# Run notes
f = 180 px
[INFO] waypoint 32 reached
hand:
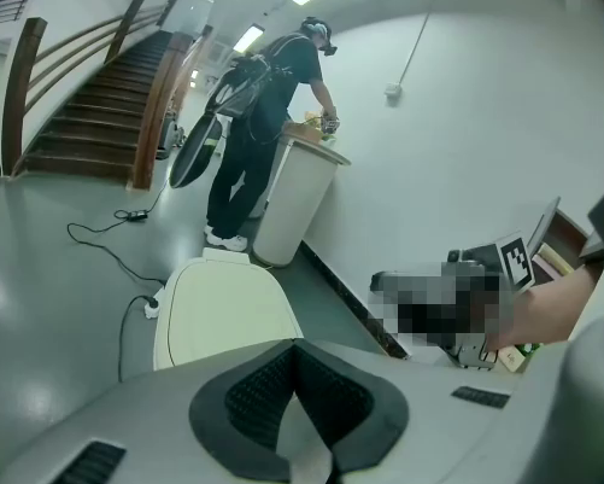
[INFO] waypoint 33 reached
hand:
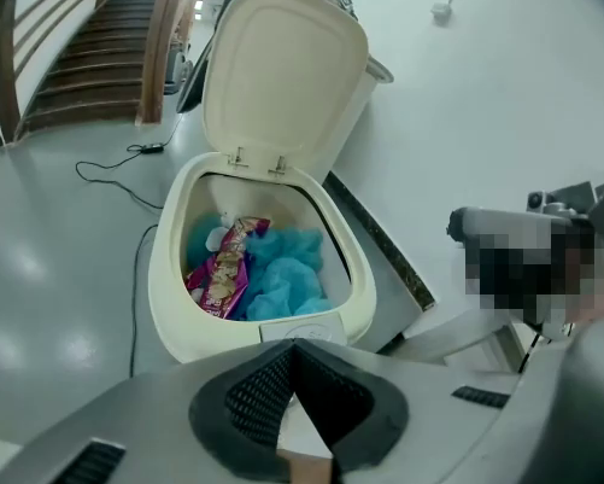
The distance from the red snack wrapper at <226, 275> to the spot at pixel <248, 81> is 26.4 cm.
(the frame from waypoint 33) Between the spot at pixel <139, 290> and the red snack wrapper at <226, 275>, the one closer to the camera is the red snack wrapper at <226, 275>.
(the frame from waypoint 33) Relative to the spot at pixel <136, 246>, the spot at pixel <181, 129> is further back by 68.0 cm.
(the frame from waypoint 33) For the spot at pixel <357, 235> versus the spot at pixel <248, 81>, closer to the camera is the spot at pixel <248, 81>.
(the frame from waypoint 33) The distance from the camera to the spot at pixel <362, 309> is 16.3 cm.
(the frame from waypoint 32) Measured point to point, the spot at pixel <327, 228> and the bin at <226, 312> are 120.9 cm apart.
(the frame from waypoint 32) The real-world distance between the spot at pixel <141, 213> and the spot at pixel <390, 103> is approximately 186.9 cm.
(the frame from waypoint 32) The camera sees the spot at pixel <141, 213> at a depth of 98.7 cm.
